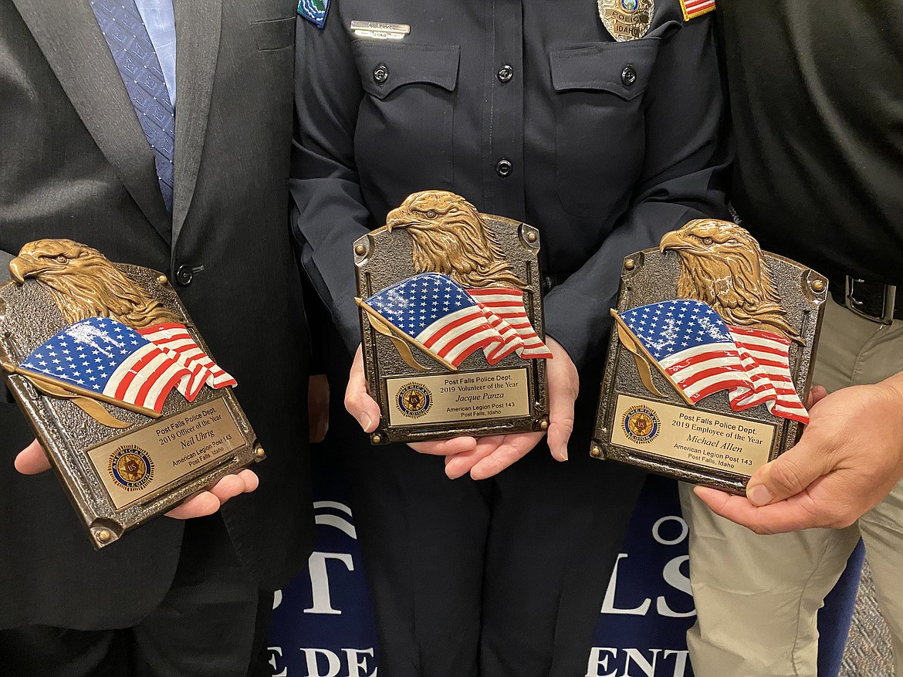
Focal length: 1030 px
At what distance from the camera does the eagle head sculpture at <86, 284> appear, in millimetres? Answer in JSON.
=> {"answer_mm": 1084}
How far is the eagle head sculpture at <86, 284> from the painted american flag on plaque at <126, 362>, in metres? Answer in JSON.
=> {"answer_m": 0.094}
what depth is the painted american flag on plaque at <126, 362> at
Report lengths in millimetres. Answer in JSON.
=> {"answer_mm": 1073}
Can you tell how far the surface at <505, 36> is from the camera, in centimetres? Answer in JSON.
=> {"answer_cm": 122.8}
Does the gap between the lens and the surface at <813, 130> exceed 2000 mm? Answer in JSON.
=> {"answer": false}
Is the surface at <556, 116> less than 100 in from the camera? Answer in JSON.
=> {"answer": true}
